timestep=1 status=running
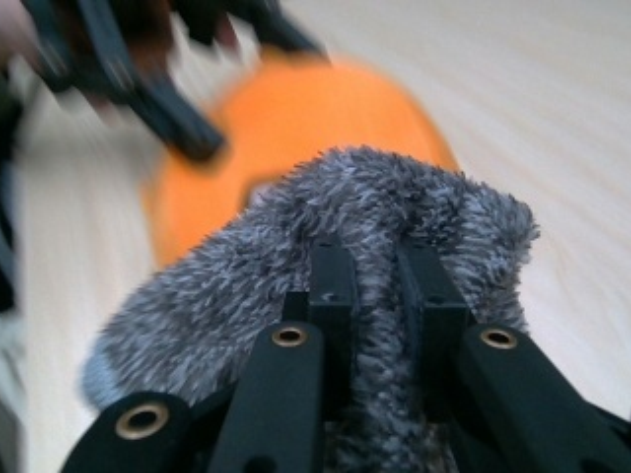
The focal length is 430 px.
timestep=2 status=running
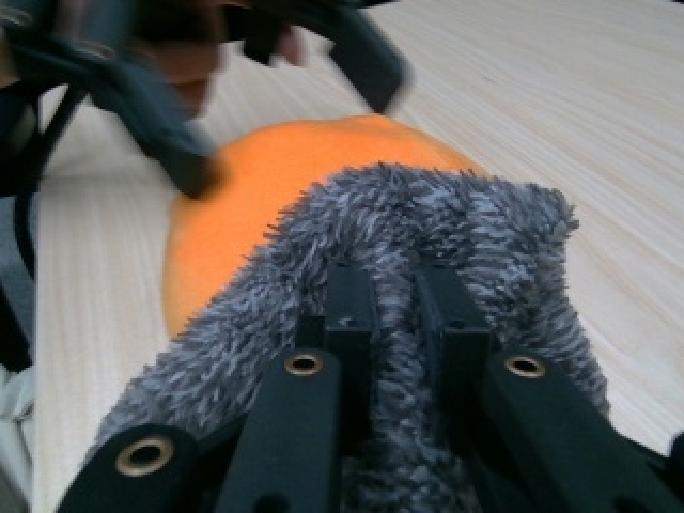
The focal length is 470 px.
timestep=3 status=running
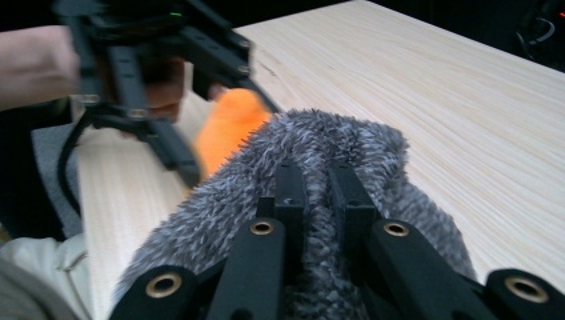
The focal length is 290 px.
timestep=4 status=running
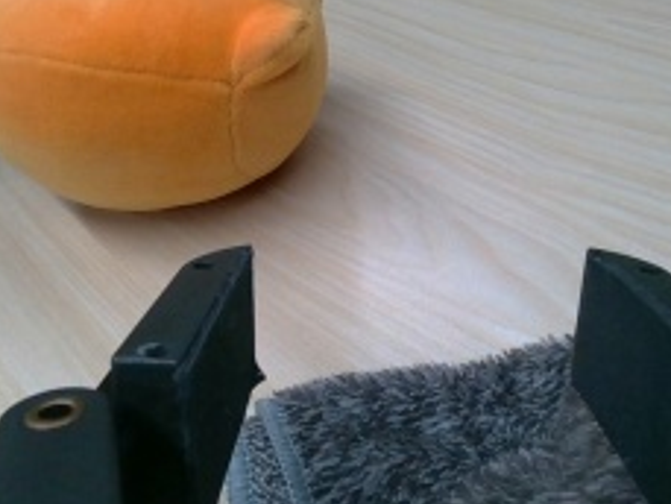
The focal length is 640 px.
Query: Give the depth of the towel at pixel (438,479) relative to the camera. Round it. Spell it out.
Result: Six inches.
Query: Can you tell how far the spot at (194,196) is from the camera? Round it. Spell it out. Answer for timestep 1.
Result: Six inches.
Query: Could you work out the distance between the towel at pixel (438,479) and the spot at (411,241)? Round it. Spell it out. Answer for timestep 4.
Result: Four inches.
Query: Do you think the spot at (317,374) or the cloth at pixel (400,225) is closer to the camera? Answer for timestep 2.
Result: The spot at (317,374).
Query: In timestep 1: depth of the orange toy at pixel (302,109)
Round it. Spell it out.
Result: Six inches.
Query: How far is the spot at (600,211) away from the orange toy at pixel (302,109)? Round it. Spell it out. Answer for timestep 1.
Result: Seven inches.
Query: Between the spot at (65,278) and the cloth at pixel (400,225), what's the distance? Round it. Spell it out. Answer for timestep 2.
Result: Nine inches.
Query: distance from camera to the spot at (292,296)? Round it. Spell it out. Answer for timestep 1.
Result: Four inches.
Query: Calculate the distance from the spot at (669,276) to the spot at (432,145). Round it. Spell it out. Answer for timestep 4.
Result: Eight inches.
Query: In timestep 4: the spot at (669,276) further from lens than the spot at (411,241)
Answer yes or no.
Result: No.
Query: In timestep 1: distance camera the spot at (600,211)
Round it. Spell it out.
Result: Nine inches.
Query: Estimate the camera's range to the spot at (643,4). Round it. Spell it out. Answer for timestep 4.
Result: Thirteen inches.
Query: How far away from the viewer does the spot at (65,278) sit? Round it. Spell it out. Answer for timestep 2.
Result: Ten inches.
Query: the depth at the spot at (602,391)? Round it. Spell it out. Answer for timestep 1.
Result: Six inches.
